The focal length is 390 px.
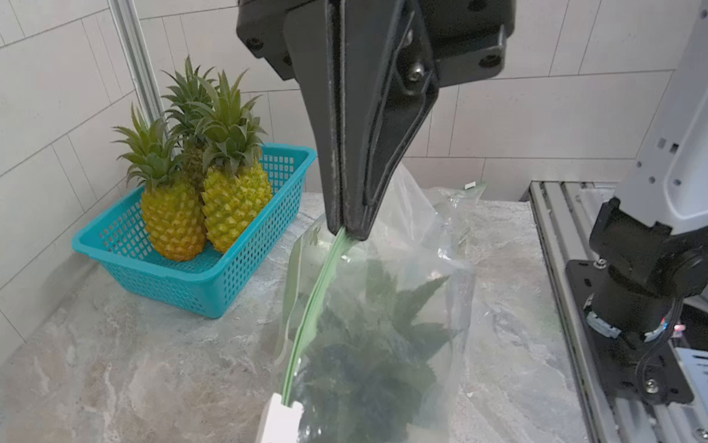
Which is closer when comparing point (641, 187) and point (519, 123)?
point (641, 187)

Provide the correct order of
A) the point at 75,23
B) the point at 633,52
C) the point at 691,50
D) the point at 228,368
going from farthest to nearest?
the point at 633,52 > the point at 75,23 > the point at 228,368 > the point at 691,50

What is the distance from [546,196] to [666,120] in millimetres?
369

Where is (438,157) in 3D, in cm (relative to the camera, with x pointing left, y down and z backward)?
(-14.3, -10.4, -78.8)

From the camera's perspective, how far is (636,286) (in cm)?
45.8

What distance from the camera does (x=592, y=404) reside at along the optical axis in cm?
44.0

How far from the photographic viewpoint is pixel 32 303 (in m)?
0.509

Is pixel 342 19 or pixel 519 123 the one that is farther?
pixel 519 123

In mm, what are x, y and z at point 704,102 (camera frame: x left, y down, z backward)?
(-250, -78, -365)

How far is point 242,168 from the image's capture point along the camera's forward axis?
53.8cm

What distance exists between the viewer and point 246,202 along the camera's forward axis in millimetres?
549

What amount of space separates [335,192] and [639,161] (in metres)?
0.371

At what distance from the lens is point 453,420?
416 millimetres

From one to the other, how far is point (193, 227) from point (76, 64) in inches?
12.54

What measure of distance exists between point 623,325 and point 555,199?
28.7cm

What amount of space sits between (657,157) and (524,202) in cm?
33.9

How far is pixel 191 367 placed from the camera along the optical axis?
17.77 inches

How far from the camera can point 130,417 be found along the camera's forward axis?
15.45 inches

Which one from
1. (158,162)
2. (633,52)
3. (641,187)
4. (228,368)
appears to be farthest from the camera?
(633,52)

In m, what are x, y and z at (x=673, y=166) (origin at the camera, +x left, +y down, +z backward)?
(-0.252, -0.038, -0.392)

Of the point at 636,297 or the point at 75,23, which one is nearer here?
the point at 636,297

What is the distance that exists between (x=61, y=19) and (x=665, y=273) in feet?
2.682

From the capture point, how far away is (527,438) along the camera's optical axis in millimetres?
407
